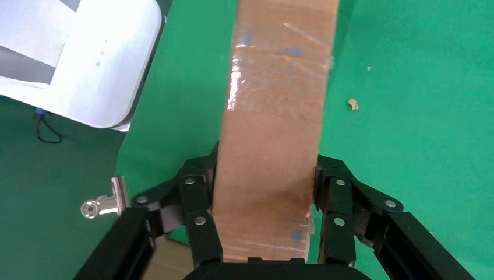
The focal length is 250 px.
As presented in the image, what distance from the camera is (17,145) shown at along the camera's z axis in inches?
48.43

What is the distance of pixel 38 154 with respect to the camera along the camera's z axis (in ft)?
4.015

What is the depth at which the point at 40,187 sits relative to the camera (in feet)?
3.990

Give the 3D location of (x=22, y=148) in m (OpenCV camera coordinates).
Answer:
(-1.108, 0.028, 1.229)

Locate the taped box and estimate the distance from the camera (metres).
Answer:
(280, 88), 0.132 metres

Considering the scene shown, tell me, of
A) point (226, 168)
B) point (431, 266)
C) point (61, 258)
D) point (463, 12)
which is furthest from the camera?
point (61, 258)

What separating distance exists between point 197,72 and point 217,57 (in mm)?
39

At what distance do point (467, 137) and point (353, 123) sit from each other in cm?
16.0

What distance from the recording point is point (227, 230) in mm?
131

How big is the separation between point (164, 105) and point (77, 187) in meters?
1.109

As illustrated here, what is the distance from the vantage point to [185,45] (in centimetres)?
38.5

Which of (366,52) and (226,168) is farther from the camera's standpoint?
(366,52)

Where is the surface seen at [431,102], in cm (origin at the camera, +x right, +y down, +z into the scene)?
(26.3, -5.9, 36.3)

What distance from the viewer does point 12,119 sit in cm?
123.6

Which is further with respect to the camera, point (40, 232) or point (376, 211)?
point (40, 232)

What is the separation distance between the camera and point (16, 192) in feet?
4.003

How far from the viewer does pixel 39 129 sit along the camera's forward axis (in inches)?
48.36

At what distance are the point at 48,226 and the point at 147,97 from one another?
4.050ft
